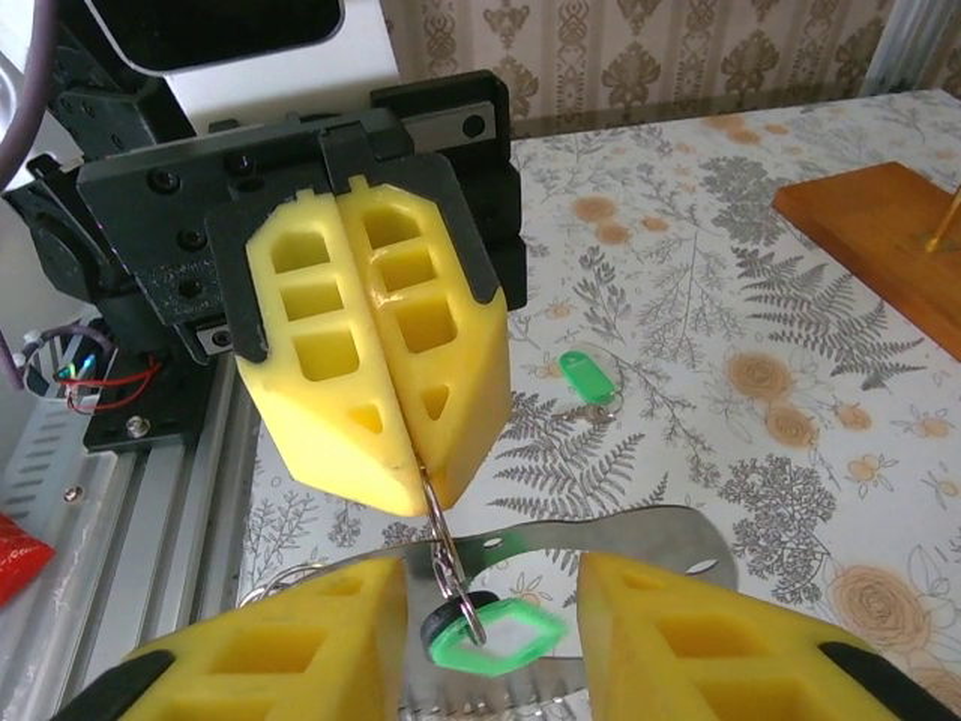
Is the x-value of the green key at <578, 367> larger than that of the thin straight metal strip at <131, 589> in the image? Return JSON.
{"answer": "yes"}
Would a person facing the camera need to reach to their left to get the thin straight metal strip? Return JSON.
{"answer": "no"}
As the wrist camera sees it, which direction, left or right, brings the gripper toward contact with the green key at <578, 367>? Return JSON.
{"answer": "right"}
